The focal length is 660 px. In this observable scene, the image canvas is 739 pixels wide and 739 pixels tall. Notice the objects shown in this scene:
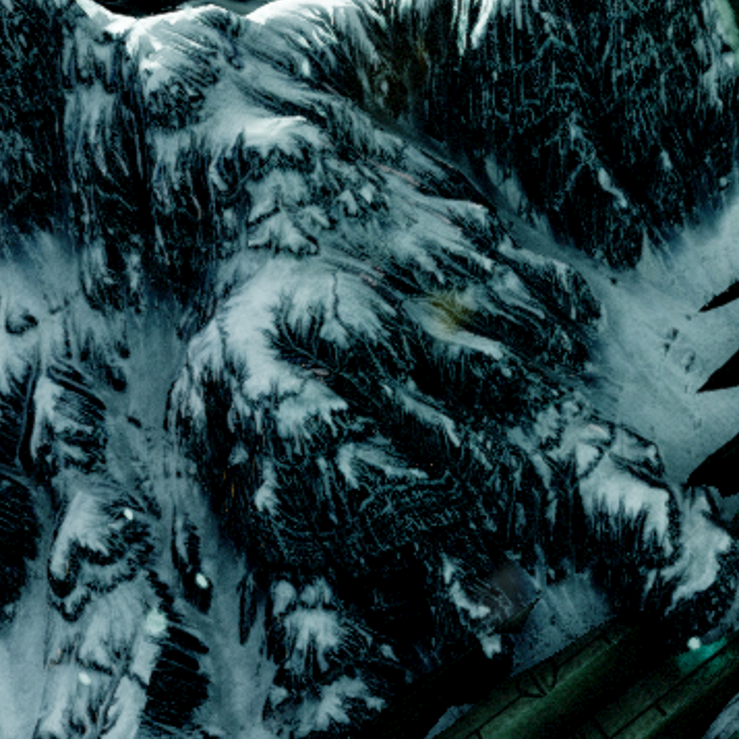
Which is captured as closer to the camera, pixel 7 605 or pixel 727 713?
pixel 727 713

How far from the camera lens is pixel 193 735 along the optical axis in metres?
1.74

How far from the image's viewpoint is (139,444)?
1.98 meters

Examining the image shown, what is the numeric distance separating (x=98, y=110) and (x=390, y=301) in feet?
3.06

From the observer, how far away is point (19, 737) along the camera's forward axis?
6.19 feet

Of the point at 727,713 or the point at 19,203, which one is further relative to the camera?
the point at 19,203

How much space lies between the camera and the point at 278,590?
175 cm

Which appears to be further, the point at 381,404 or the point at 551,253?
the point at 551,253

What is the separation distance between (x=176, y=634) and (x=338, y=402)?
32.8 inches

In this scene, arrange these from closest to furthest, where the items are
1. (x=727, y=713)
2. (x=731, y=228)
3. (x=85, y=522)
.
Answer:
1. (x=727, y=713)
2. (x=85, y=522)
3. (x=731, y=228)

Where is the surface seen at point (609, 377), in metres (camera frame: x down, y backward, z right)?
(0.02, -1.88, 0.72)

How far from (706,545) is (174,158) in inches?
66.2

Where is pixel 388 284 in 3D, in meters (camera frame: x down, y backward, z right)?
(-0.21, -1.69, 0.06)

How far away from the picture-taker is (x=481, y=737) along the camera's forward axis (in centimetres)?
161

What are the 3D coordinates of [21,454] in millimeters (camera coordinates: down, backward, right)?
(247, -1989, -939)

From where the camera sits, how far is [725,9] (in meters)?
0.51

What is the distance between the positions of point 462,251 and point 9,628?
164 centimetres

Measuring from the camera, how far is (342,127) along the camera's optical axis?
1859mm

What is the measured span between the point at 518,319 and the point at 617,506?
1.85ft

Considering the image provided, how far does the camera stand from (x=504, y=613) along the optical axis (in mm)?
1721

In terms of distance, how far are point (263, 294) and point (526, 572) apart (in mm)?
993

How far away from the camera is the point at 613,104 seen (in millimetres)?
1966

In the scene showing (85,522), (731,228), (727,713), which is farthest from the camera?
(731,228)
